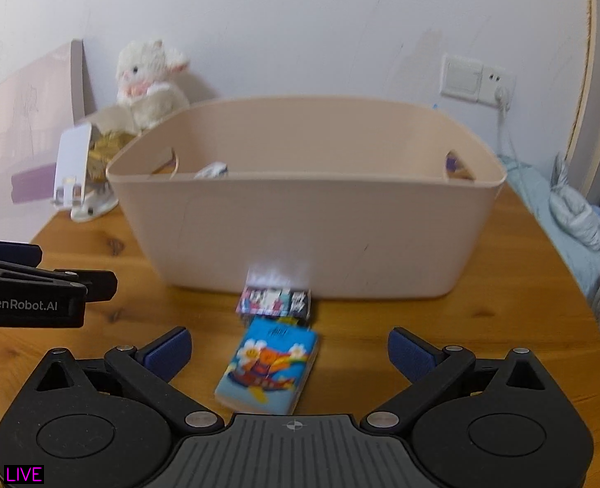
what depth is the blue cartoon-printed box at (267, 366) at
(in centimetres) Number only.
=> 17.8
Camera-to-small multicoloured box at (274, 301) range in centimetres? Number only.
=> 21.9
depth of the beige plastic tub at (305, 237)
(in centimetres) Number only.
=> 18.8
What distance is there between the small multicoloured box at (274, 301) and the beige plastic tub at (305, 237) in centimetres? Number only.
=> 5.9
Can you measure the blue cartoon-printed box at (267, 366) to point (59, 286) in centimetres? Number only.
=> 12.8
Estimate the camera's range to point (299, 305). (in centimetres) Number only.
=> 21.5
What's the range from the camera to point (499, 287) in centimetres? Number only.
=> 24.8
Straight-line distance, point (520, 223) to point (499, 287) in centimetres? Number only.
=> 14.4
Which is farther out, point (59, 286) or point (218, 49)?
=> point (218, 49)
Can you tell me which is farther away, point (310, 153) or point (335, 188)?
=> point (310, 153)
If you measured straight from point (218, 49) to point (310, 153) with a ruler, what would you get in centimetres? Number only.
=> 36.0
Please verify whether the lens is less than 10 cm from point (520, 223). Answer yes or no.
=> no
